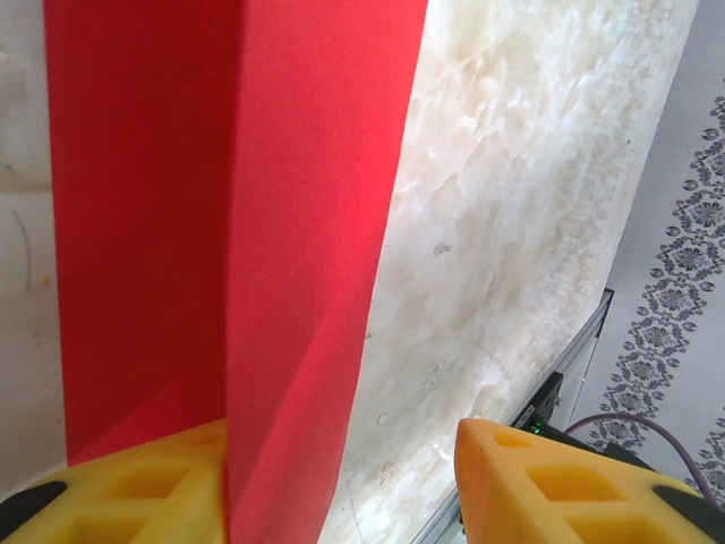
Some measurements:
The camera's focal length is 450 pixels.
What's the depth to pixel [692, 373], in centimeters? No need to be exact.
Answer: roughly 60 cm
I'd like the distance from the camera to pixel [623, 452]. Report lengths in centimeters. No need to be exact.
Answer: roughly 36 cm
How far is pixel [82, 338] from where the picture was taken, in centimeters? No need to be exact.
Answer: roughly 8 cm
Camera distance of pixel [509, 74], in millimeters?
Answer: roughly 180 mm
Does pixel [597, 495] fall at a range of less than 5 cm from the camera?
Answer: no
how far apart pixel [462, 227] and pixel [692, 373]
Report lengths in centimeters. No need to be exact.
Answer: roughly 60 cm
